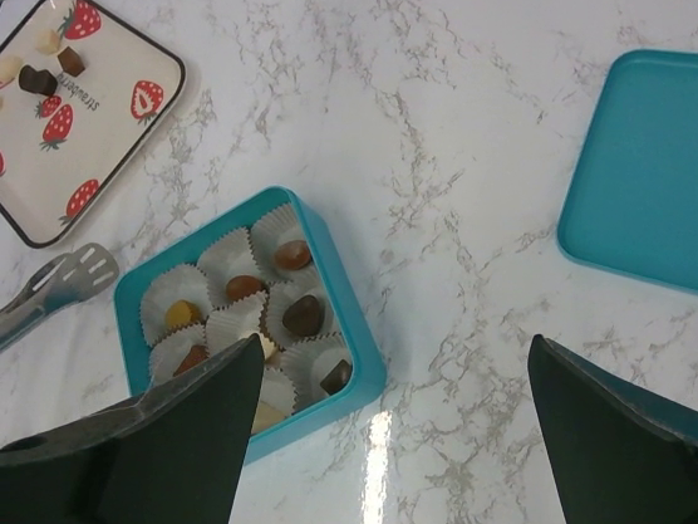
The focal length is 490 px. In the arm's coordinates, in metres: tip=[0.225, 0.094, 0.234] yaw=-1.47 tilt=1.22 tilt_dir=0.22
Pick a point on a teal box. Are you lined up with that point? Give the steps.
Teal box: pixel (369, 375)
Spot straight below the gripper: (494, 407)
Offset right in the picture ≈ -0.080 m
Offset up in the picture ≈ 0.023 m
Picture right, in the arm's axes = (cos(yaw), sin(yaw)) = (cos(-1.47), sin(-1.47)) = (0.101, -0.995)
Picture up, in the arm's axes = (-sin(yaw), cos(yaw)) = (0.995, 0.101)
Move = offset right · picture right + offset up · picture up = -0.080 · (0.101, -0.995) + 0.023 · (0.995, 0.101) = (0.015, 0.082) m
Goal = tip + move = (0.225, 0.094) + (0.015, 0.082) = (0.240, 0.176) m
Length of the move = √(0.015² + 0.082²) = 0.083 m
Lined up (within 0.02 m)? 0.083 ≥ 0.02, so no
